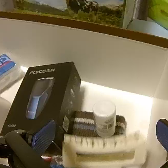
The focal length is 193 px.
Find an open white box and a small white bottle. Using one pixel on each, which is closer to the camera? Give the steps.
Open white box: at (80, 41), depth ≈ 26.3 cm
Small white bottle: at (105, 119), depth ≈ 20.8 cm
Comparison: 20.8 < 26.3
Closer to the camera: small white bottle
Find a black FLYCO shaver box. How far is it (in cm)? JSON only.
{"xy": [44, 95], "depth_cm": 22.9}
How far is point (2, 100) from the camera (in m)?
0.260
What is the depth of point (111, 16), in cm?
35.1
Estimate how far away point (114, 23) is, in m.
0.360
